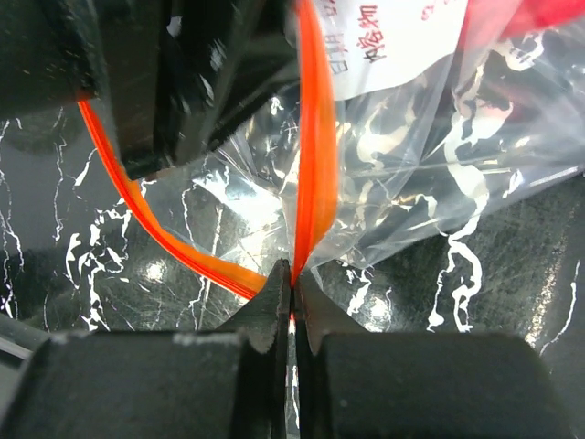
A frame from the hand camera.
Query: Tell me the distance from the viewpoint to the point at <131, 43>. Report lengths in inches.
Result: 2.5
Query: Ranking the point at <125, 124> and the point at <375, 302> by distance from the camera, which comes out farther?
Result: point at <375, 302>
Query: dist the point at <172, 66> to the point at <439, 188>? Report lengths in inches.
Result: 5.1
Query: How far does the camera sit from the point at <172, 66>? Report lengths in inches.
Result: 3.5
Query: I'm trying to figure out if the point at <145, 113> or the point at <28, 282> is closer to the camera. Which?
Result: point at <145, 113>
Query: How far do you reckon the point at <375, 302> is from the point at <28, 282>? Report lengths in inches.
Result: 9.7
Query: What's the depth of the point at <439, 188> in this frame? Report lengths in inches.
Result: 6.7
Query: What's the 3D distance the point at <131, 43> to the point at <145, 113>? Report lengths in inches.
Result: 1.1
